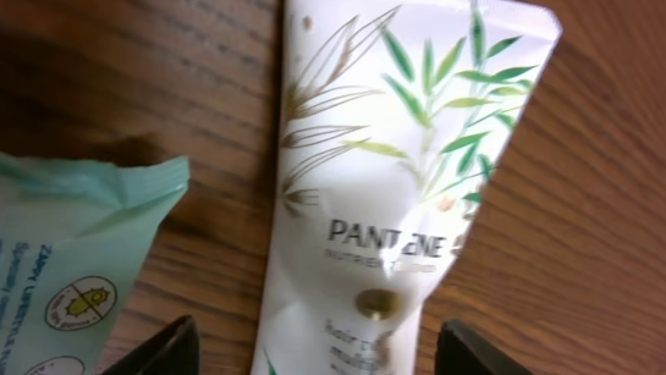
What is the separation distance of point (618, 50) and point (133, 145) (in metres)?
0.208

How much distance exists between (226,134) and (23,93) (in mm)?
48

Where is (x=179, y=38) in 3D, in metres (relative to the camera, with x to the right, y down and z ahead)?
(-0.039, -0.037, 0.097)

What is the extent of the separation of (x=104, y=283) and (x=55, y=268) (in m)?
0.011

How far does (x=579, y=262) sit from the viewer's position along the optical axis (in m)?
0.241

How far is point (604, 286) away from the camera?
10.60 inches

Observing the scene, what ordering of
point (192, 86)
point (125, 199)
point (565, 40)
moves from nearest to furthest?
point (125, 199) → point (192, 86) → point (565, 40)

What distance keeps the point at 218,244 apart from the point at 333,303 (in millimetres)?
40

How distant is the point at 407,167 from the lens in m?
0.109

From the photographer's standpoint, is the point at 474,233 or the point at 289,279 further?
the point at 474,233

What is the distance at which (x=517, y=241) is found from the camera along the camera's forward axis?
0.201 meters

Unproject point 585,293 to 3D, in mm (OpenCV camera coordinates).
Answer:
(163, 69, 260)

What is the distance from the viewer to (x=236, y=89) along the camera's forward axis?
109mm

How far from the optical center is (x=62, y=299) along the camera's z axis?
75mm

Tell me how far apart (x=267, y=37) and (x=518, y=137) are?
0.393 feet

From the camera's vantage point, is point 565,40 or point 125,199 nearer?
point 125,199

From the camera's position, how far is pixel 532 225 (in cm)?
20.2

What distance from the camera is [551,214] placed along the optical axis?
0.207 m

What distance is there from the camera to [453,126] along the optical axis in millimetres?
112

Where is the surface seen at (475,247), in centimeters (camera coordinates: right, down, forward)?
(6.6, 2.8, 18.6)

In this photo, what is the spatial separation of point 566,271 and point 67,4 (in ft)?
0.865

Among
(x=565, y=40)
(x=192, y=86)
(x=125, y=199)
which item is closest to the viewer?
(x=125, y=199)

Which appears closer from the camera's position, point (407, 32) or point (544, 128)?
point (407, 32)
